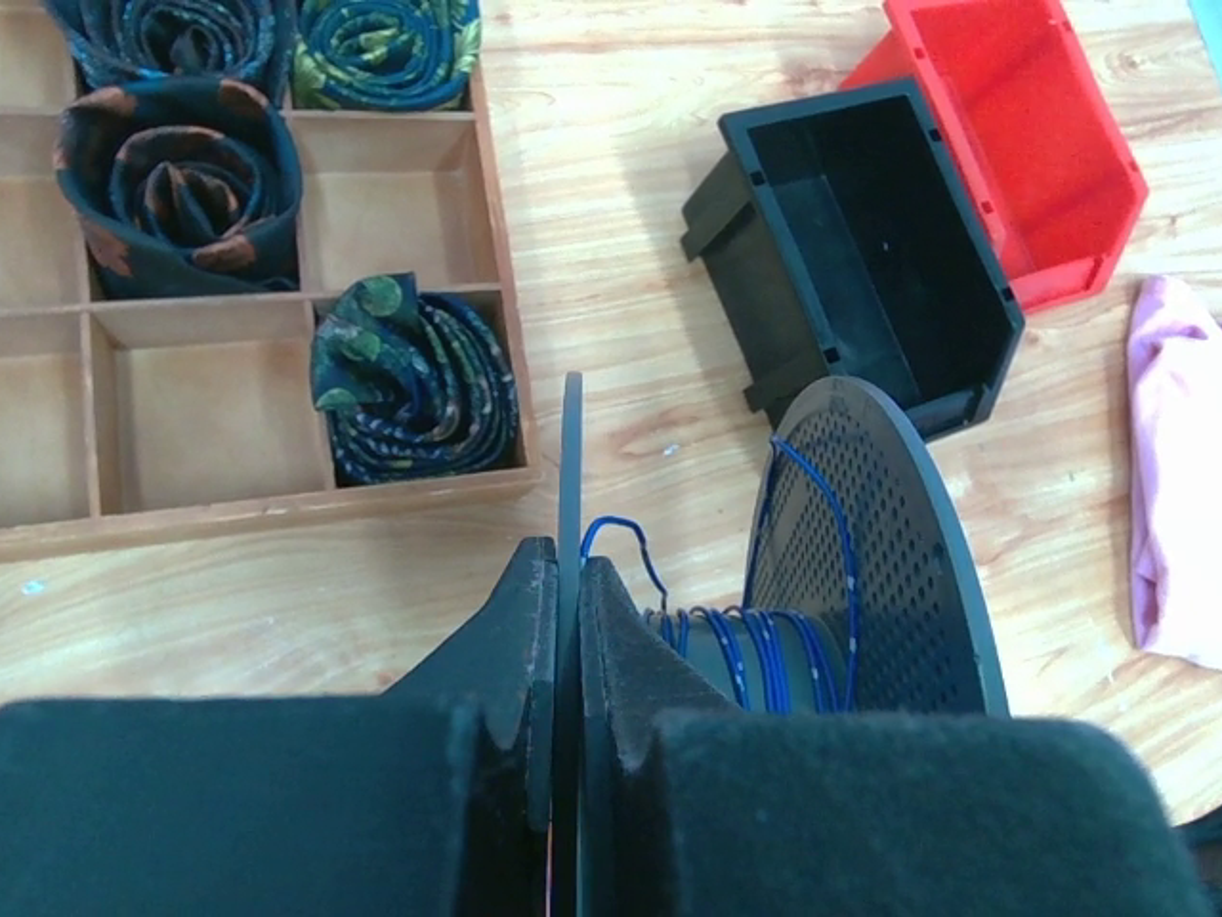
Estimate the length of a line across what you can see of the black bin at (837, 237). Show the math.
Real size: about 13.0 cm
Edges: (730, 320), (974, 216)
Size in pixels = sqrt((974 - 730)^2 + (320 - 216)^2) = 265 px
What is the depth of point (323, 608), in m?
0.36
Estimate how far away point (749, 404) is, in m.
0.44
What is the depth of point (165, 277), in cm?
31.3
